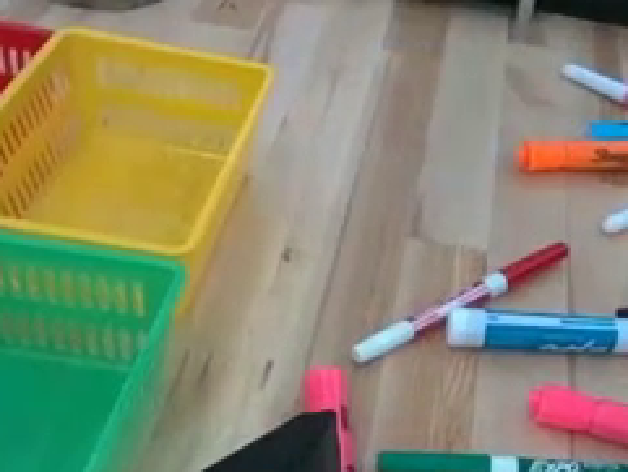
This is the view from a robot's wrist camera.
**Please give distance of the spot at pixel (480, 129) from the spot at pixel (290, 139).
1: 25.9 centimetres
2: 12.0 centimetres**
2

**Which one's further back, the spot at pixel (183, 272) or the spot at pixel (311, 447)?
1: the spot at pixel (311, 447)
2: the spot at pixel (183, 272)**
2

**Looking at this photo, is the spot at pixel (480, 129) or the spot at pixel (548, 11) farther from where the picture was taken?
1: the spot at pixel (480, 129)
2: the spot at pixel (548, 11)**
2

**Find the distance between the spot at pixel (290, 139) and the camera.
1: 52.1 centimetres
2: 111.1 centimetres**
1

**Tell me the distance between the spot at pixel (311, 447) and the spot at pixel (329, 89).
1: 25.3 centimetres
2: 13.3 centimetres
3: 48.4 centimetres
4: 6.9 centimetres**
3

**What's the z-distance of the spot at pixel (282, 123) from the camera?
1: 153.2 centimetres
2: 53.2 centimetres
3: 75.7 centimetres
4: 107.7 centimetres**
2

